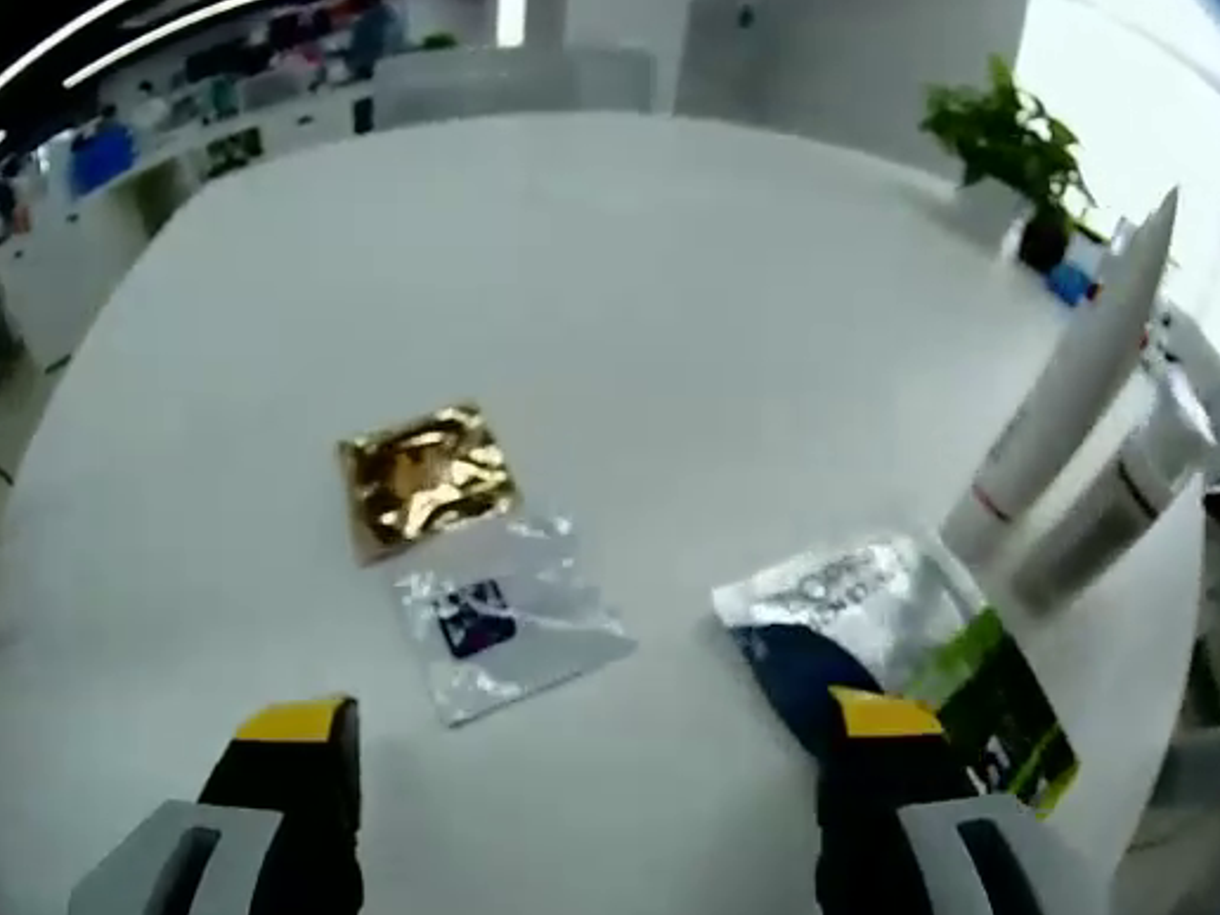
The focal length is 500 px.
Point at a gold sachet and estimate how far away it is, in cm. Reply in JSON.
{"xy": [426, 474], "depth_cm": 19.1}
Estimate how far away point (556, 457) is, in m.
0.199
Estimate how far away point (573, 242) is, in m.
0.330
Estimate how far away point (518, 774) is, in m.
0.124
